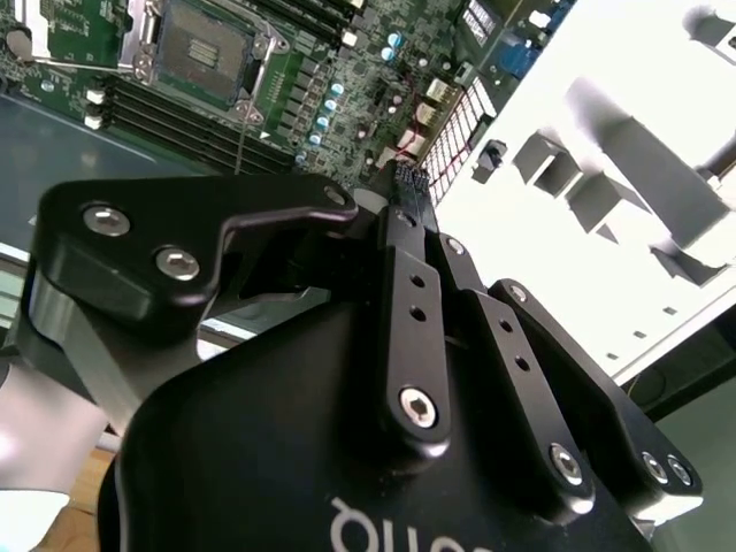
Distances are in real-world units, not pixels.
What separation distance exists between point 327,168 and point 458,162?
17.0 cm

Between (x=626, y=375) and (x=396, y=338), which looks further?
(x=626, y=375)

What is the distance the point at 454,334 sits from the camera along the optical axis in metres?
0.109

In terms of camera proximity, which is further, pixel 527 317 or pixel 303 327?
pixel 527 317

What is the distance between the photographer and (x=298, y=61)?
12.25 inches

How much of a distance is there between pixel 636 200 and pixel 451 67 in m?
0.184

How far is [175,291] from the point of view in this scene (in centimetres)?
7.0

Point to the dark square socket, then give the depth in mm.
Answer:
(205,52), 308 mm

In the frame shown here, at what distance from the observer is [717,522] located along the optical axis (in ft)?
5.209

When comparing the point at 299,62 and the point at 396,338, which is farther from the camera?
the point at 299,62

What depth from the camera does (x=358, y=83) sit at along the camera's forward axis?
0.318 metres

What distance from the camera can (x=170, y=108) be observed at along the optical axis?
0.334m

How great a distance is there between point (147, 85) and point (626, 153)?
347mm

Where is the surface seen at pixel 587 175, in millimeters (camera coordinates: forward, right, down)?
(368, 180, -81)

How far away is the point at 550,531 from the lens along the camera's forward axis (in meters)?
0.071

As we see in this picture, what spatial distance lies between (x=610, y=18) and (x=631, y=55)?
0.639ft

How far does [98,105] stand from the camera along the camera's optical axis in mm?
323

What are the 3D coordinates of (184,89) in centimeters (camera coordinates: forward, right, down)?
(32.4, -13.0, -13.3)
